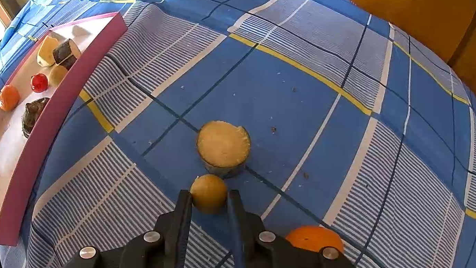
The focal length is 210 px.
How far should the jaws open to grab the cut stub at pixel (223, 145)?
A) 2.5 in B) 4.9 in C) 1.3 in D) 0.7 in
C) 1.3 in
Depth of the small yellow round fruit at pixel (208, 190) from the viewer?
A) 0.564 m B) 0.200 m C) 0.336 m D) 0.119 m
D) 0.119 m
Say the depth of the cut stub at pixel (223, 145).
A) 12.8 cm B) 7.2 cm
A) 12.8 cm
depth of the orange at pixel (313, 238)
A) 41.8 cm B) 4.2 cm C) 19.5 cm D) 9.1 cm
D) 9.1 cm
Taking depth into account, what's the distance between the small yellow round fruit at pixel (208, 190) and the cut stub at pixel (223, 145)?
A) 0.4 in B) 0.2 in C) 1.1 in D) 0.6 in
C) 1.1 in
